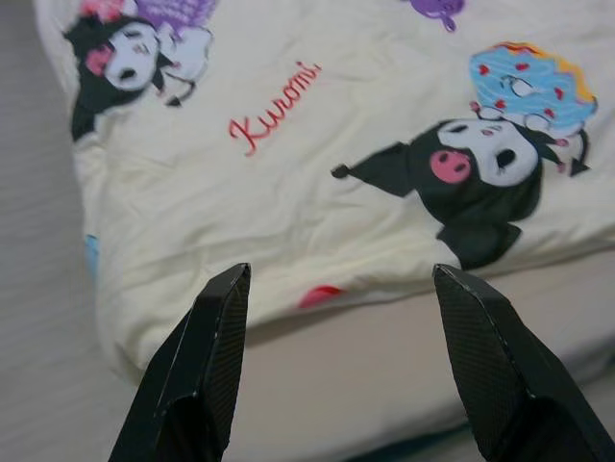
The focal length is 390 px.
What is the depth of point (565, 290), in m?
0.378
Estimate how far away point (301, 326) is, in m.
0.374
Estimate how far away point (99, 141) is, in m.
0.476
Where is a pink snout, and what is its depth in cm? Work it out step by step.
Position in the image: (452, 167)
Edge pixels: (430, 166), (470, 166)
Size in pixels = 470 - 430 = 40 px
Real size ~ 3.9 cm
Distance from the camera = focal length * real size / size in pixels = 390 * 3.9 / 40 = 38.0 cm
